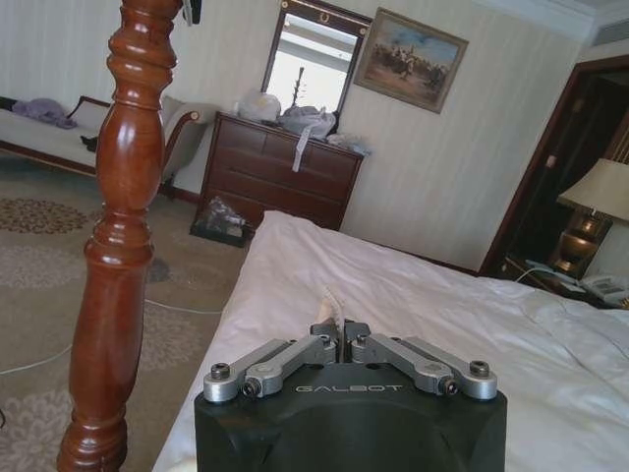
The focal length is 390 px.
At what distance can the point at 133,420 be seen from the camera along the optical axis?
1.250 meters

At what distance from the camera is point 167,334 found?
170.6 cm

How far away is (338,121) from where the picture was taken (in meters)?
3.395

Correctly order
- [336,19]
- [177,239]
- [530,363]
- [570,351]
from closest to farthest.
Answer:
1. [530,363]
2. [570,351]
3. [177,239]
4. [336,19]

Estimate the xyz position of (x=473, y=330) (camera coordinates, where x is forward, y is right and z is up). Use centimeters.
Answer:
(118.2, 47.9, -27.4)

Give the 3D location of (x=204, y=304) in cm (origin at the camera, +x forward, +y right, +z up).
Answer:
(202.7, -58.6, -33.0)

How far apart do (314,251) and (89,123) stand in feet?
9.163

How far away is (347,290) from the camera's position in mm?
1160

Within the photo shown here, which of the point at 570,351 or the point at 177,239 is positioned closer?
the point at 570,351

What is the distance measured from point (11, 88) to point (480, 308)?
155.14 inches

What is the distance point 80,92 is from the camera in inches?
127.87

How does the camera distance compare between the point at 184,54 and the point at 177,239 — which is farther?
the point at 184,54

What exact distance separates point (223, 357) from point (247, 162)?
2455mm

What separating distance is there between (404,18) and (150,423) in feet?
10.937

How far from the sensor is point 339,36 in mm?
3153

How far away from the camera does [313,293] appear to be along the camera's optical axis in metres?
1.066

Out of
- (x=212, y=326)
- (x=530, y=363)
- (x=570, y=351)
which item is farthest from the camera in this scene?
(x=212, y=326)

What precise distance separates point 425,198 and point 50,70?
3424 mm

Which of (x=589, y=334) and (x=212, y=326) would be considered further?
(x=212, y=326)

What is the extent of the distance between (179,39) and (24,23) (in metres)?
1.219

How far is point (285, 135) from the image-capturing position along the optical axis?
9.674 ft

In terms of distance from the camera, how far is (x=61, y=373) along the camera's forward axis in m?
1.333

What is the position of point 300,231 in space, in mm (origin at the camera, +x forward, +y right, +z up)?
(1529, -65, 39)
